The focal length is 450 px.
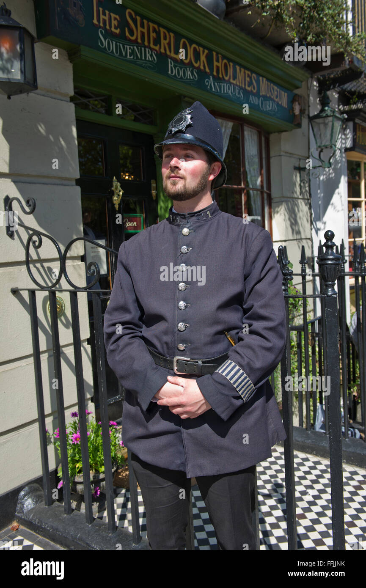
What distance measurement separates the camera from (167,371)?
1.69 meters

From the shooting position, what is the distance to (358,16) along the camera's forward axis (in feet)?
24.2

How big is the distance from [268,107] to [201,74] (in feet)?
4.76

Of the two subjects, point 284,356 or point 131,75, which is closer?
point 284,356

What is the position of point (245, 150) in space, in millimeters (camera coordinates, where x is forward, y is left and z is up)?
(5457, -758, 1750)

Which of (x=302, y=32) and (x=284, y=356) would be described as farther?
(x=302, y=32)

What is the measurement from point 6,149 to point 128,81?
1.45m

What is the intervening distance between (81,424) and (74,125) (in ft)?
6.78

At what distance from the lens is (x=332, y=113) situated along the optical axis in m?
5.93

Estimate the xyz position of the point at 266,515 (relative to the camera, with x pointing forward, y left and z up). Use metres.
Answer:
(2.69, -0.50, -1.33)

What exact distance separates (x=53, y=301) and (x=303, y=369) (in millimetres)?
4195

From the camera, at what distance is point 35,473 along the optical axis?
2.81m

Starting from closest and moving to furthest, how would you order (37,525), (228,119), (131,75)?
1. (37,525)
2. (131,75)
3. (228,119)

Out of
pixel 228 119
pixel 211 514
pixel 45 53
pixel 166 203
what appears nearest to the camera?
pixel 211 514

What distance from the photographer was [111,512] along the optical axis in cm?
215

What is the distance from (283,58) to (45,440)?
507 cm

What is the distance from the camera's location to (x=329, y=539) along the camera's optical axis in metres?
2.47

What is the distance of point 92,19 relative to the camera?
311 cm

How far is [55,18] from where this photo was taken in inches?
111

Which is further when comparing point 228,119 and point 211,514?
point 228,119

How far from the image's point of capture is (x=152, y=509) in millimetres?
1718

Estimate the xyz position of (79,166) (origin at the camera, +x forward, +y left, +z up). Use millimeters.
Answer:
(3504, 811, 1001)

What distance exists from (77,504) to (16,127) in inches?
92.7
